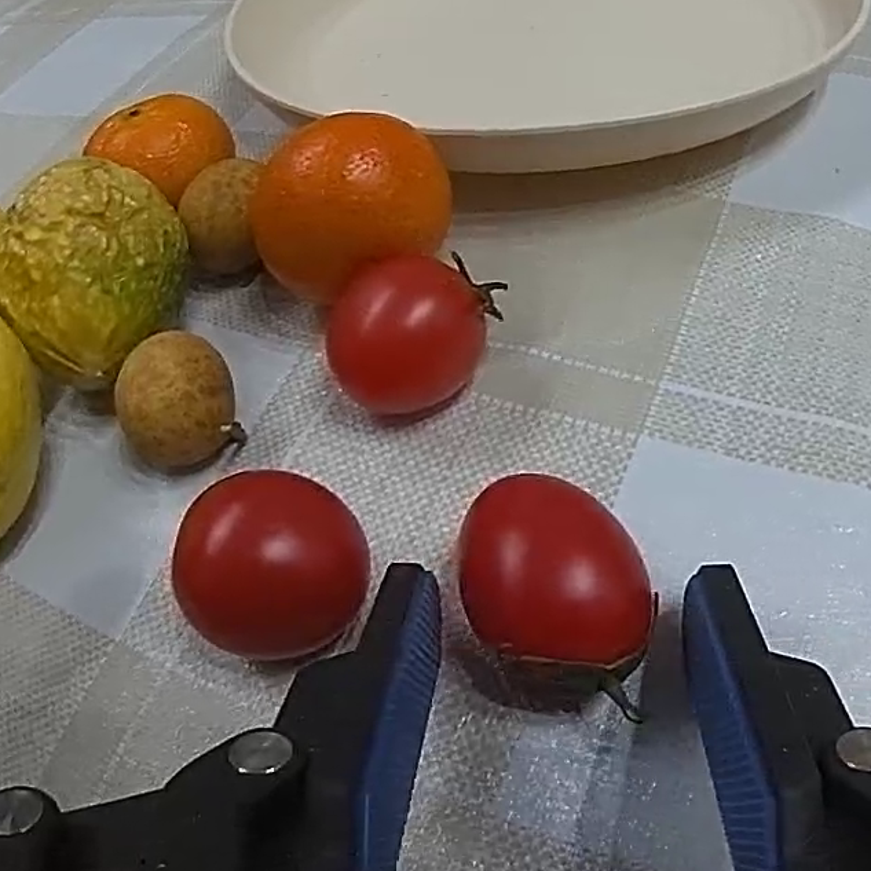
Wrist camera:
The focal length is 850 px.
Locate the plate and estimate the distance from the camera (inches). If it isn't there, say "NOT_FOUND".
(566, 10), 11.3 inches
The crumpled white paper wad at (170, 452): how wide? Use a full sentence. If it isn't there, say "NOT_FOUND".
NOT_FOUND
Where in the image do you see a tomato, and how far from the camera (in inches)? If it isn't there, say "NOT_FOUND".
(553, 571), 4.8 inches
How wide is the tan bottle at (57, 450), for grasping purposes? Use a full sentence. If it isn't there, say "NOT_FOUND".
NOT_FOUND
